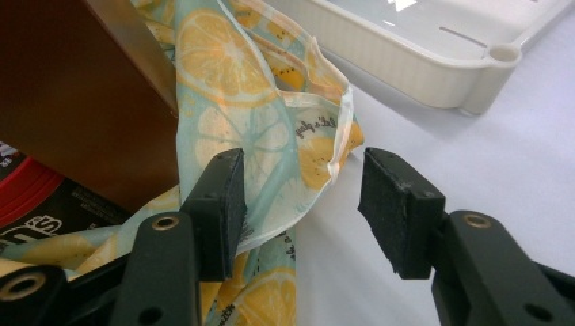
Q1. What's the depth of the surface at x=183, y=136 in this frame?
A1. 9.5cm

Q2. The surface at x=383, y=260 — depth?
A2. 13.9cm

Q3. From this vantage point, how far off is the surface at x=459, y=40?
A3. 20.5cm

